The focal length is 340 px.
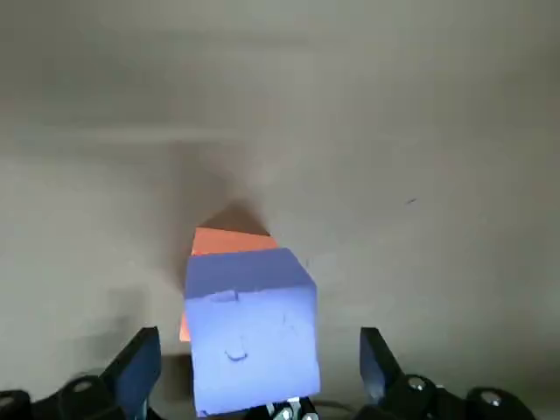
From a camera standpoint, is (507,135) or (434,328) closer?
(507,135)

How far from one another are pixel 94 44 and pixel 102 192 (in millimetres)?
99

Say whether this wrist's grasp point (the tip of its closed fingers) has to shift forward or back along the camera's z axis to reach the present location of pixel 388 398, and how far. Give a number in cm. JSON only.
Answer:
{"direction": "back", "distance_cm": 6.3}

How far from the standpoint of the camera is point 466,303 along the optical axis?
322 millimetres

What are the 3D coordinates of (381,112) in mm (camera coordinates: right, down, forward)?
(81, -79, 270)

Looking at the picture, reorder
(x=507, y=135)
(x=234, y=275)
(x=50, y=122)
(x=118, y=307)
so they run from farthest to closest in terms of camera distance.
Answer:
(x=507, y=135)
(x=118, y=307)
(x=50, y=122)
(x=234, y=275)

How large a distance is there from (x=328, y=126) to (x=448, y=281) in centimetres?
18.4

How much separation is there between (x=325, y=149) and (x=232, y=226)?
94mm

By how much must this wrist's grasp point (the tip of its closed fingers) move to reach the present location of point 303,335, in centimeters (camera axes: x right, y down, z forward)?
(1.8, 0.1, -0.5)

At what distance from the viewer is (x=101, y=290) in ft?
0.821

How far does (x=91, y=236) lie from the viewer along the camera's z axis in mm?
242

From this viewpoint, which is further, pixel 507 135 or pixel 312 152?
pixel 507 135

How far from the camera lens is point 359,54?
0.258m

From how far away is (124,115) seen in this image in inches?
9.15

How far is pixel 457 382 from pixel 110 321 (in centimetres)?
33.0

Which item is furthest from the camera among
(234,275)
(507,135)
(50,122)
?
(507,135)

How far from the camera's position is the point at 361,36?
10.09 inches

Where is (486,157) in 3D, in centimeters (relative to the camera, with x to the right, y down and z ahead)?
(18.2, -4.8, 29.8)

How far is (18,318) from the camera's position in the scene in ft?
0.794

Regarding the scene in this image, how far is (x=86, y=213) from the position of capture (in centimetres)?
23.9

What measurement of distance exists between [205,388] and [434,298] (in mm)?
243

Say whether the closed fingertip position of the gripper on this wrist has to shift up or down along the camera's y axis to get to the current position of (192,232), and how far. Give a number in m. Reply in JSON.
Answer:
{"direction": "up", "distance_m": 0.039}

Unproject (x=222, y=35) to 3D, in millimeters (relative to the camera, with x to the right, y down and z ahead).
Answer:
(-41, -124, 236)

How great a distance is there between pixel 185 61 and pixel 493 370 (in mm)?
406

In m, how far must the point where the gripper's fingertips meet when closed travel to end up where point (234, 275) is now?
0.029

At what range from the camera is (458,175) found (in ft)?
0.969

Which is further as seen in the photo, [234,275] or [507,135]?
[507,135]
